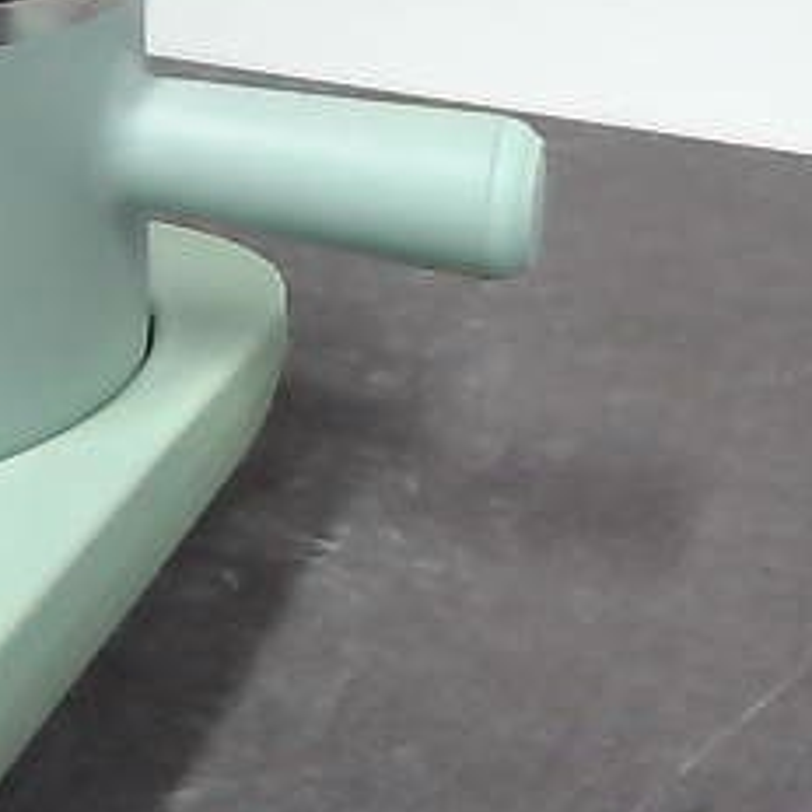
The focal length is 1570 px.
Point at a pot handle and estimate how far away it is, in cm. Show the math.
Pixel: (341, 173)
Edge pixels: (122, 142), (544, 203)
Apparent size = sqrt((544 - 122)^2 + (203 - 142)^2) = 426 px
True size: about 8.2 cm
Distance from the camera = focal length * true size / apparent size = 1570 * 8.2 / 426 = 30.2 cm
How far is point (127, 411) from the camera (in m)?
0.328
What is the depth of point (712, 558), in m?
0.409
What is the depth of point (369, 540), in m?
0.396
